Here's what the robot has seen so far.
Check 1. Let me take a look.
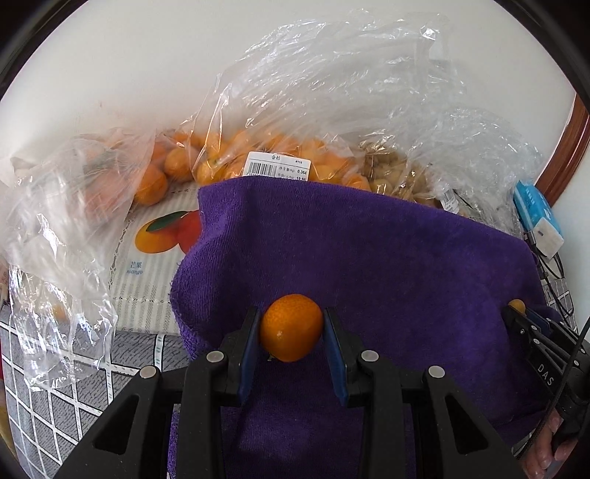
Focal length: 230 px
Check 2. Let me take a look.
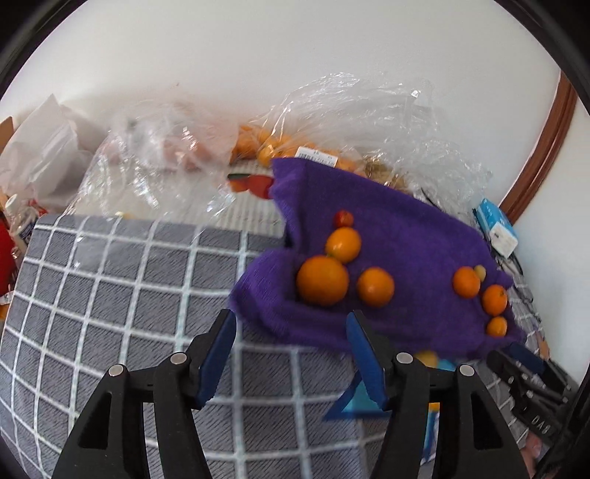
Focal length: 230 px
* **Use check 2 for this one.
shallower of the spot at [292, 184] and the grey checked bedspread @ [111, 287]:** the grey checked bedspread @ [111, 287]
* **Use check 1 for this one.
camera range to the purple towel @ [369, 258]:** 0.17m
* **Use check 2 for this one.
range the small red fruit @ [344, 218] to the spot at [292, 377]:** 0.16m
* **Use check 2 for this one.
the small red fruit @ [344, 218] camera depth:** 0.23m
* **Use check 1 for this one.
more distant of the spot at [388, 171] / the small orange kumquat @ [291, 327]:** the spot at [388, 171]
